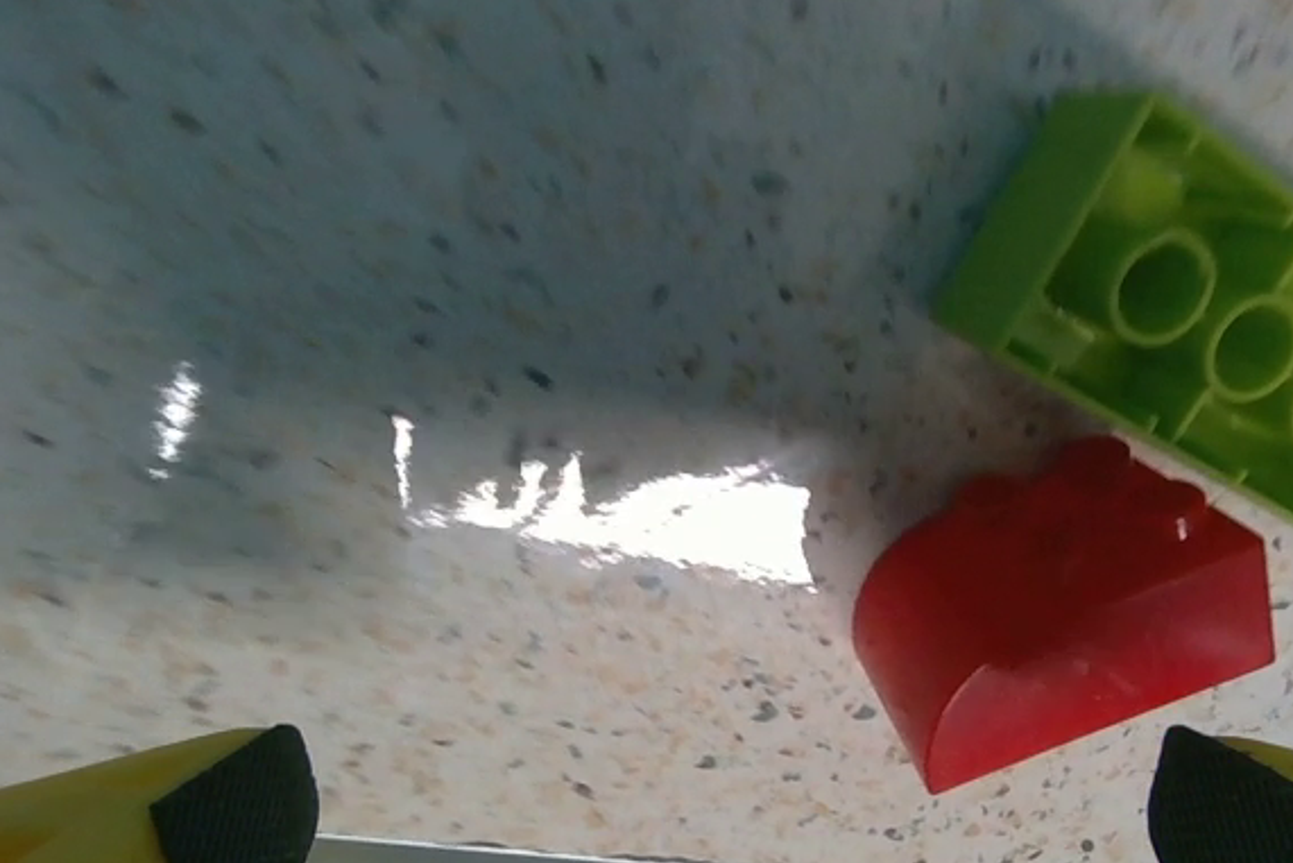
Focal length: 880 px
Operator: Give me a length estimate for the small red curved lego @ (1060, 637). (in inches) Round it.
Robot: 2 inches.
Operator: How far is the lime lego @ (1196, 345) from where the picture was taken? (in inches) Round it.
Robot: 4 inches.
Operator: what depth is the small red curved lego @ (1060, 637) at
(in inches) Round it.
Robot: 4 inches.
